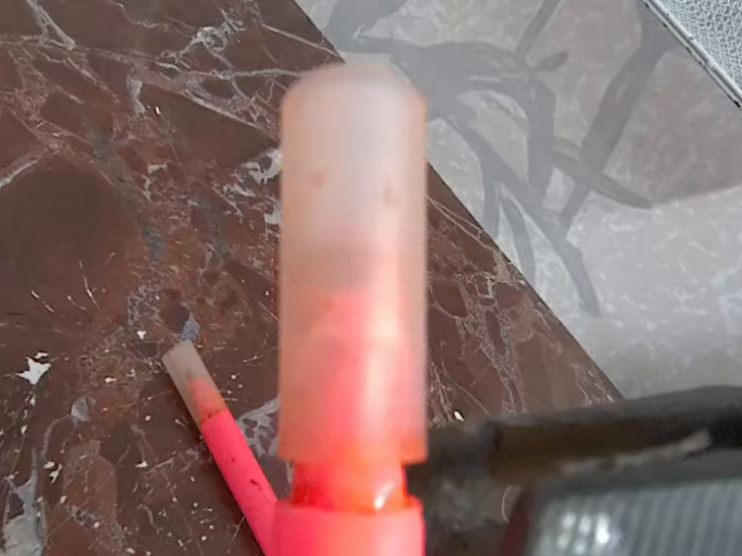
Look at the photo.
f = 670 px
**Question:** Sorting by position in the frame with the highest in the image listed first, which of the red-pink pen at column 347, row 526 or the translucent pinkish pen cap at column 354, row 111 comes first?
A: the red-pink pen B: the translucent pinkish pen cap
**Answer:** B: the translucent pinkish pen cap

**Question:** Counting pixel rows from the top of the image, which of the red-pink pen at column 347, row 526 or the translucent pinkish pen cap at column 354, row 111 has the higher row index?
A: the translucent pinkish pen cap B: the red-pink pen
**Answer:** B: the red-pink pen

